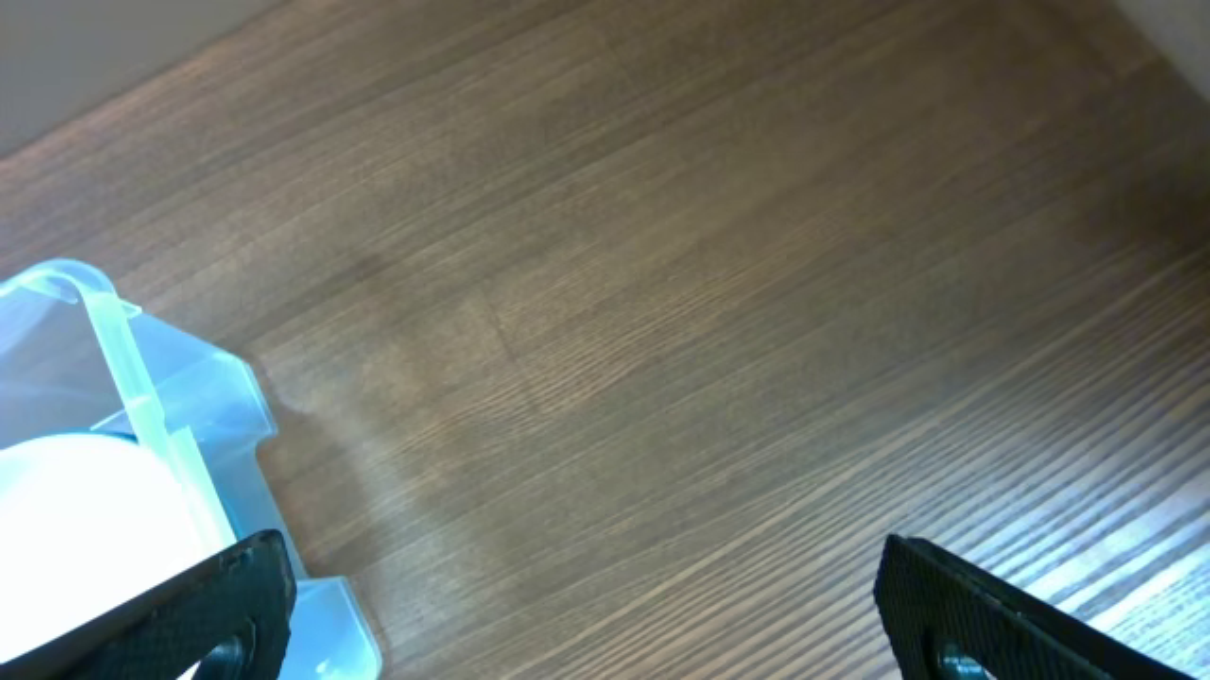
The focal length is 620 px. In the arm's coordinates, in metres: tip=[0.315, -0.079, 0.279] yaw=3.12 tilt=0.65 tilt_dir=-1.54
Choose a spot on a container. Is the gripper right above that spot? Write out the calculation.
Container: at (161, 390)
Where the gripper would land: (618, 498)
Error right in the image: about -0.217 m
Error up in the image: about 0.050 m
Image right, in the arm's axes = (cos(yaw), sin(yaw)) = (cos(3.12), sin(3.12)) = (-1.000, 0.022)
Image up, in the arm's axes = (-sin(yaw), cos(yaw)) = (-0.022, -1.000)
Move = error right * image right + error up * image up = -0.217 * (-1.000, 0.022) + 0.050 * (-0.022, -1.000) = (0.216, -0.055) m
Goal = tip + move = (0.315, -0.079) + (0.216, -0.055) = (0.531, -0.134) m
Distance to move = sqrt(0.216^2 + (-0.055)^2) = 0.223 m
Lined up (within 0.02 m)? 0.223 >= 0.02, so no
